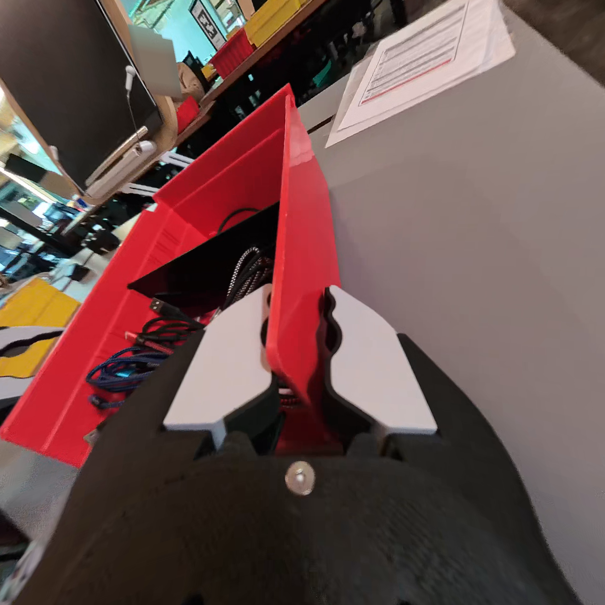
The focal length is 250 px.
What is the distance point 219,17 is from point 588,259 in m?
7.357

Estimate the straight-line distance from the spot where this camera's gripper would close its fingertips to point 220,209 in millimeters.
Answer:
239

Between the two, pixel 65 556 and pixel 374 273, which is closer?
pixel 65 556

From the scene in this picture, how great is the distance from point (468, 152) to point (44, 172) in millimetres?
3278

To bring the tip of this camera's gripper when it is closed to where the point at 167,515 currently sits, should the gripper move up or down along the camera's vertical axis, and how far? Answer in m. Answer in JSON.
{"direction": "down", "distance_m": 0.045}

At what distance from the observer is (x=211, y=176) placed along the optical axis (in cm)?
29.8

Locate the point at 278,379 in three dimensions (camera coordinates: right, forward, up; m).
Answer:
(-0.008, 0.088, -0.027)

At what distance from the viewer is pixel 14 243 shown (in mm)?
3030

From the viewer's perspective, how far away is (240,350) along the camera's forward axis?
3.39 inches

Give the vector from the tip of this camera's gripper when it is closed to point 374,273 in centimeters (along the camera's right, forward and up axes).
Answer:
(5.8, 5.7, 1.6)

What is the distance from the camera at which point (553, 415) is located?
0.110 metres

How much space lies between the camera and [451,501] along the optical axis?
0.157 feet

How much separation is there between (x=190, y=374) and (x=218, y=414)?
0.059 ft

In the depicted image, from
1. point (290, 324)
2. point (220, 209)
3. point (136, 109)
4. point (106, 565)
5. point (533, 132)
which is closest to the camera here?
point (106, 565)

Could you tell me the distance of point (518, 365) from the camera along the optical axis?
125mm

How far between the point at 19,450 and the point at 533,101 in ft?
2.413

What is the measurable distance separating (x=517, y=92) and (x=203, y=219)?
0.352 meters

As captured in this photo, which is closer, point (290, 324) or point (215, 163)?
point (290, 324)

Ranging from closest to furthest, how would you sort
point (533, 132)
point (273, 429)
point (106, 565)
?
1. point (106, 565)
2. point (273, 429)
3. point (533, 132)

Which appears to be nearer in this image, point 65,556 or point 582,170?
point 65,556

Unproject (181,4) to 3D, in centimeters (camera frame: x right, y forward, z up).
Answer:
(-216.5, 456.0, 535.2)

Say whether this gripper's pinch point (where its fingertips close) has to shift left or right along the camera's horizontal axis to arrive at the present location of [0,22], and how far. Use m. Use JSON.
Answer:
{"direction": "left", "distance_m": 0.449}

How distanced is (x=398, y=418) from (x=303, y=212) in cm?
12.4

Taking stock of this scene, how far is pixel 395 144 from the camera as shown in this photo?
0.926ft

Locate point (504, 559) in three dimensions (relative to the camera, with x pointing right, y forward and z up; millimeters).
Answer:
(33, 41, -42)

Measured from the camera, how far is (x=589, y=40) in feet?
3.890

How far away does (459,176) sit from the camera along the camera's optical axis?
0.684ft
